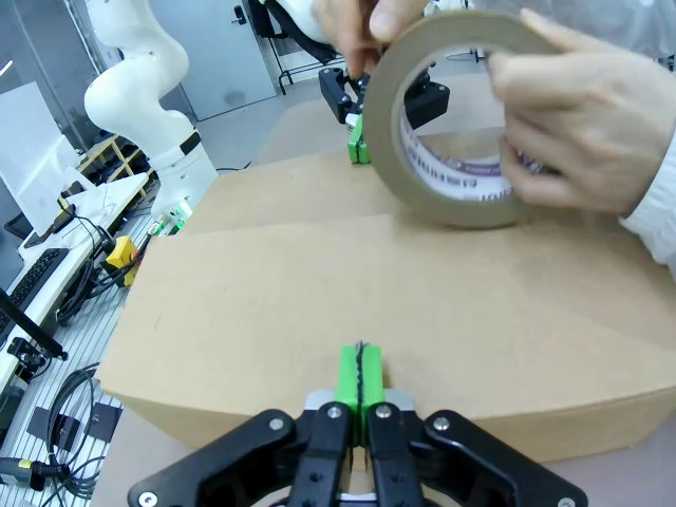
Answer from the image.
Quick one: the roll at [386, 127] or the box at [371, 285], which is farther out from the camera?

the box

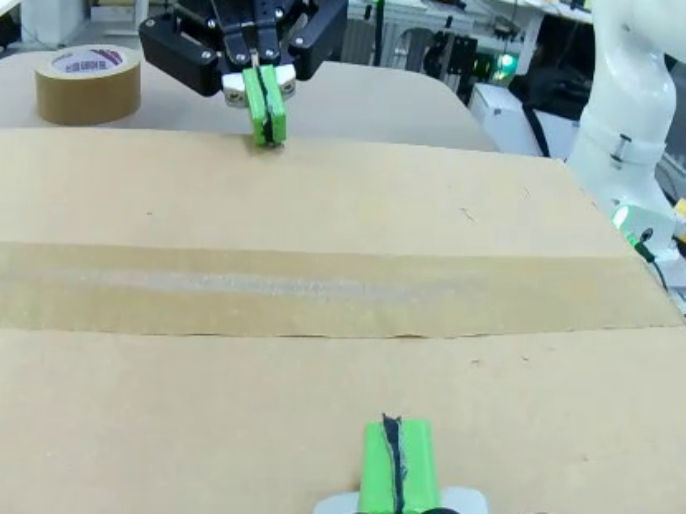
Quick one: the box at [242, 380] or pixel [428, 452], which is farther out from the camera?

the box at [242, 380]

